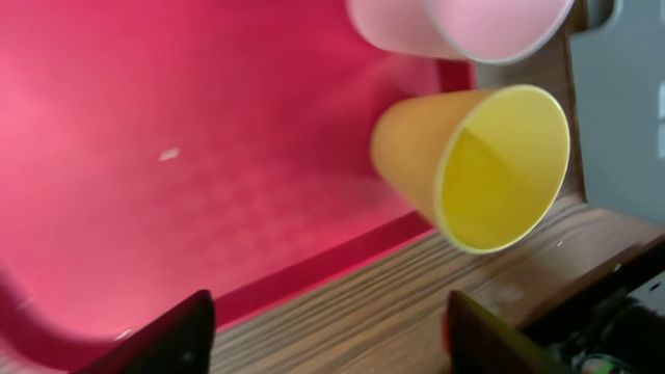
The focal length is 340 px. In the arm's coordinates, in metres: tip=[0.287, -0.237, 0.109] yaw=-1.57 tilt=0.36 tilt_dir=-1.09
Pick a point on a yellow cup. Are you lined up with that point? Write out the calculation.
Yellow cup: at (472, 145)
Spot straight below the gripper: (268, 189)
Offset right in the picture ~ 0.114 m
Offset up in the picture ~ 0.028 m
Picture right, in the arm's axes = (cos(yaw), sin(yaw)) = (cos(-1.57), sin(-1.57)) = (0.001, -1.000)
Picture up, in the arm's axes = (-sin(yaw), cos(yaw)) = (1.000, 0.001)
Move = offset right * picture right + offset up * picture up = 0.114 * (0.001, -1.000) + 0.028 * (1.000, 0.001) = (0.028, -0.114) m
Target = tip + move = (0.287, -0.237) + (0.028, -0.114) = (0.315, -0.351) m
Length of the move = sqrt(0.028**2 + (-0.114)**2) = 0.117 m
Lined up (within 0.02 m)? 0.117 >= 0.02, so no
